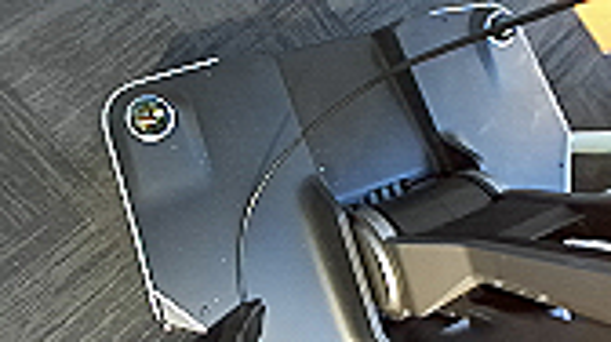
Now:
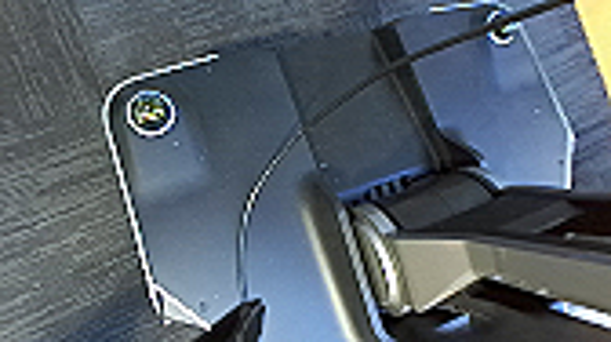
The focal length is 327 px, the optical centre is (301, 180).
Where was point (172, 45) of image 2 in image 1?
hidden
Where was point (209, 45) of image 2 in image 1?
hidden
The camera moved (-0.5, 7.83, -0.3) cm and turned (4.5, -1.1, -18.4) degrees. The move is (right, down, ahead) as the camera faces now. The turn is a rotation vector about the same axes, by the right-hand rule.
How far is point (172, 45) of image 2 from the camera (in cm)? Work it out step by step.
Same point in image 1: hidden, so can't triangulate
Depth ≈ 65.7 cm
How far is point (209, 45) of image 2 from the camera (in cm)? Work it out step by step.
Same point in image 1: hidden, so can't triangulate
Depth ≈ 67.5 cm
